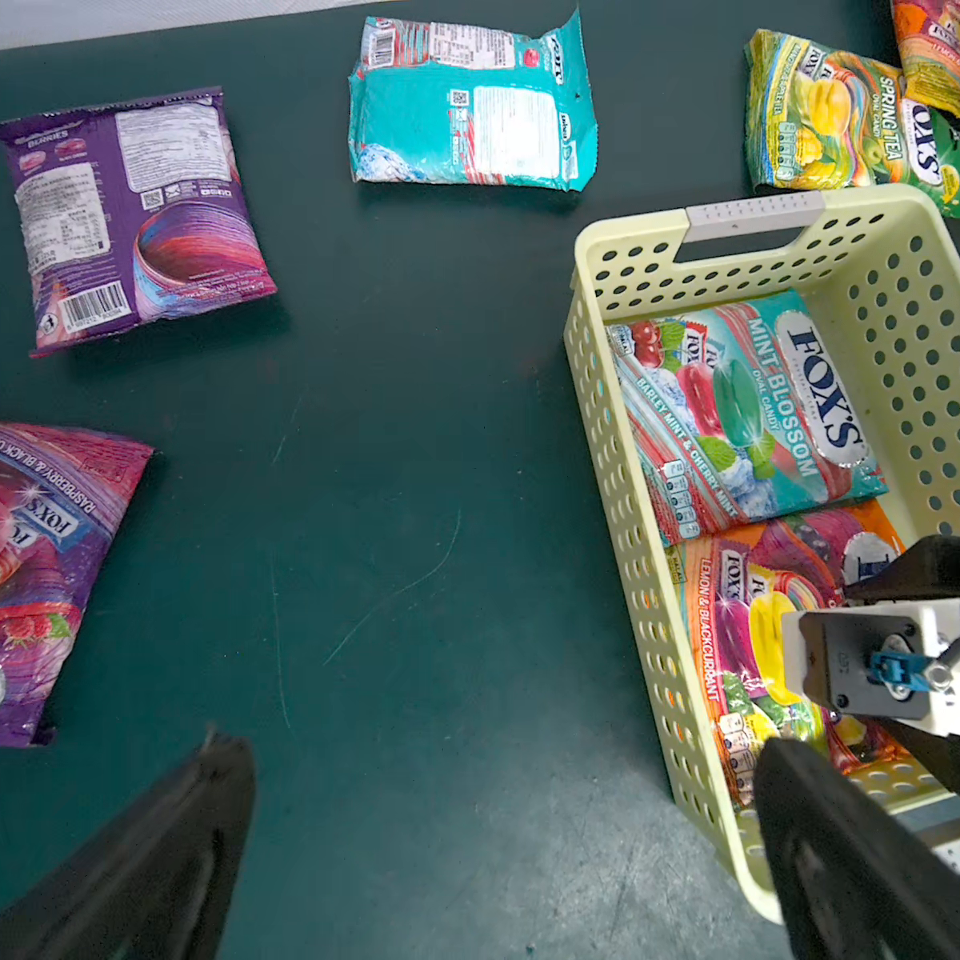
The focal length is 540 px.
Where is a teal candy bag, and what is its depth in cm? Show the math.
Location: (473, 102)
Edges: (350, 101), (590, 101)
Apparent size = 590 - 350 = 240 px
Actual size ≈ 16.6 cm
Distance from the camera = focal length · actual size / apparent size = 540 · 16.6 / 240 = 37.4 cm
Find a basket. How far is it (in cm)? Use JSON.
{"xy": [873, 265], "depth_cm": 33.2}
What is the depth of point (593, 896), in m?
0.271
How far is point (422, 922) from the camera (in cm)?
26.2
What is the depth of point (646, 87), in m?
0.407
